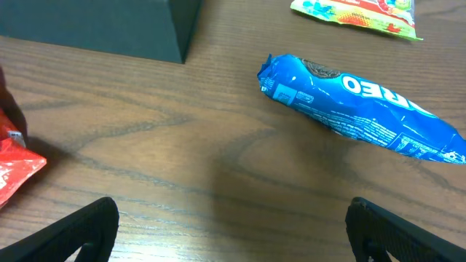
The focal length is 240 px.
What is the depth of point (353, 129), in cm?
20.4
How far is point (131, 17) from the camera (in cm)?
19.3
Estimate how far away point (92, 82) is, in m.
0.231
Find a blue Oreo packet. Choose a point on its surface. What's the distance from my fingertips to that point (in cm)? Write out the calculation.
Where the fingertips would meet: at (230, 216), depth ≈ 9.5 cm
Blue Oreo packet: at (361, 109), depth ≈ 19.1 cm
Ahead = object depth − fingertip depth = 19.1 − 9.5 = 9.6 cm
Right of the fingertips ≈ 10.6 cm
Down from the fingertips ≈ -5.1 cm
Distance = √(ahead² + right² + down²) = √(9.6² + 10.6² + (-5.1)²) = 15.2 cm
